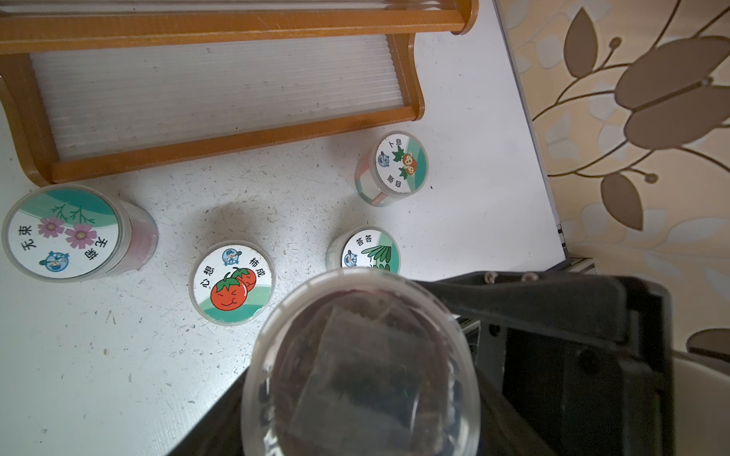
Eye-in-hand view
**Depth estimate for point (202, 441), please.
A: 6.1 centimetres
B: 11.0 centimetres**
A

**How long would a straight line from point (202, 63) to point (652, 253) be?
A: 81.1 centimetres
B: 47.5 centimetres**
A

**How far from the camera would you say point (202, 63) is?
A: 35.8 centimetres
B: 18.8 centimetres**
A

**Now find how far point (416, 271) is from point (202, 441).
A: 74.8 centimetres
B: 39.8 centimetres
C: 21.2 centimetres**
B

**Work out how far point (416, 271) is from the camera's viewpoint.
A: 120.4 centimetres
B: 26.6 centimetres
C: 44.0 centimetres
D: 72.7 centimetres**
C

**which is nearer, point (406, 233) or point (128, 149)
A: point (406, 233)
B: point (128, 149)**
B

